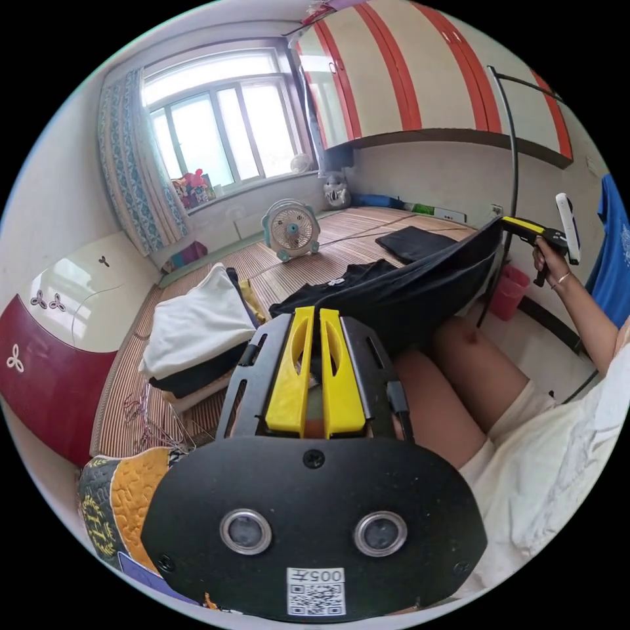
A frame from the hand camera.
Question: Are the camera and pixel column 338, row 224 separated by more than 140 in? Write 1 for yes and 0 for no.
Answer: 0

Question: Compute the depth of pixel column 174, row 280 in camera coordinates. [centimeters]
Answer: about 139 cm

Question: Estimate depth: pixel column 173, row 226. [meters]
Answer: about 1.32 m

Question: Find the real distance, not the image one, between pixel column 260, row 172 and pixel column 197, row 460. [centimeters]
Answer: about 258 cm

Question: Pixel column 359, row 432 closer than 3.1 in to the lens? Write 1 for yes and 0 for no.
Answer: 1

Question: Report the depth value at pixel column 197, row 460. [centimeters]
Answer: about 4 cm

